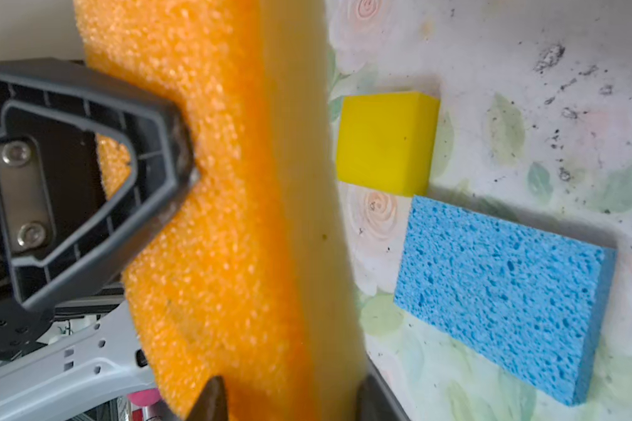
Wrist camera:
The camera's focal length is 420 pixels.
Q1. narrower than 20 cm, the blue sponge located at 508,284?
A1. Yes.

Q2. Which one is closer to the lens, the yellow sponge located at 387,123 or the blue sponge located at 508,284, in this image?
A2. The blue sponge.

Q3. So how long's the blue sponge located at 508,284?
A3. About 12.0 cm.

